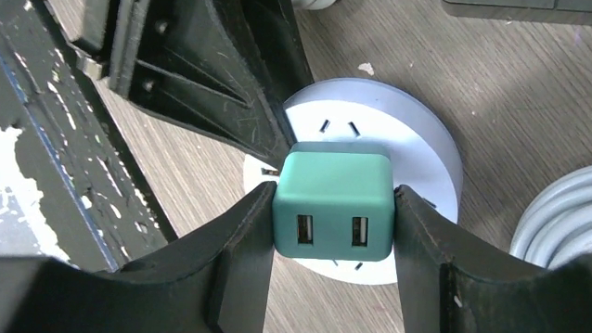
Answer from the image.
(1) i wonder if the teal plug is wider than 3 inches
Solution: no
(2) Depth of the teal plug from the viewer?
Solution: 4.9 inches
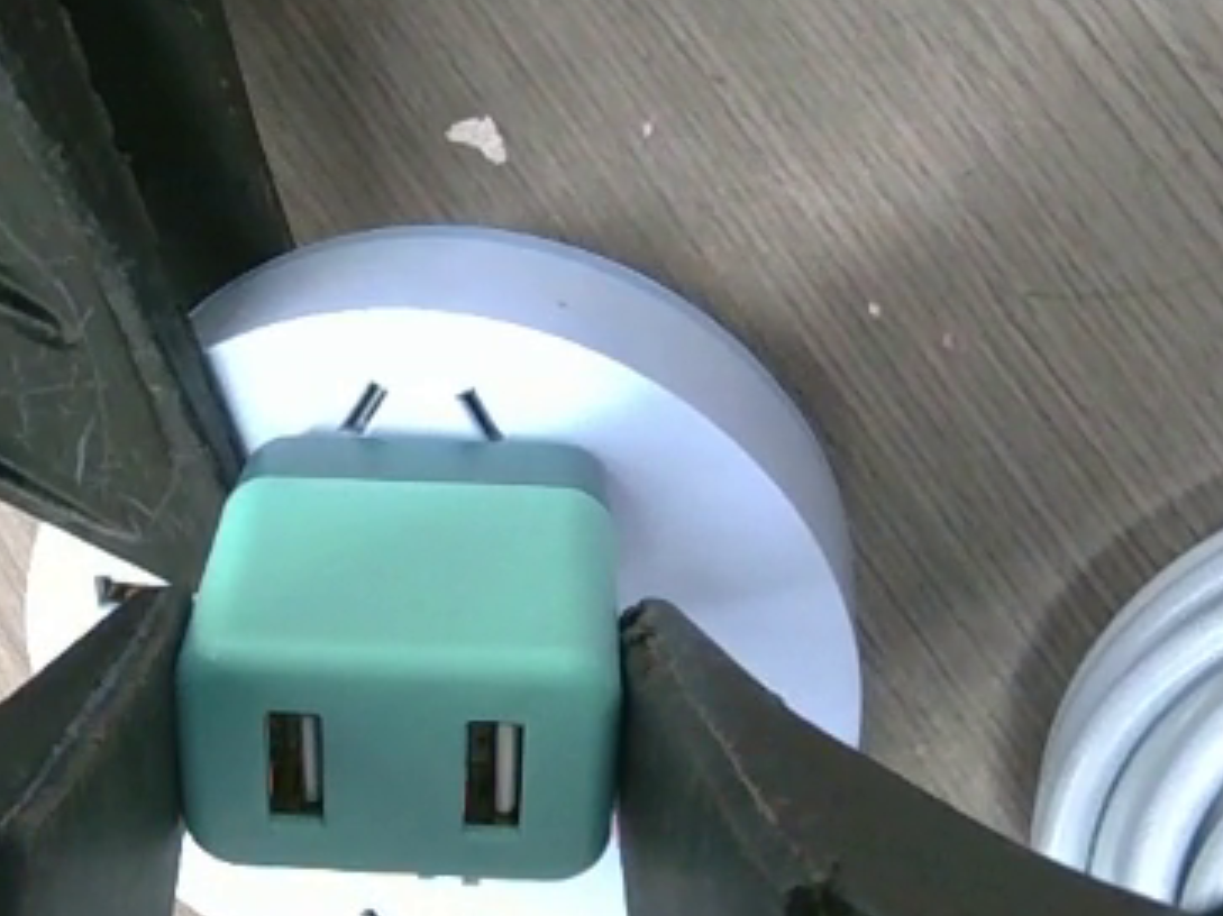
(3) Depth of the teal plug from the viewer?
Solution: 4.9 inches
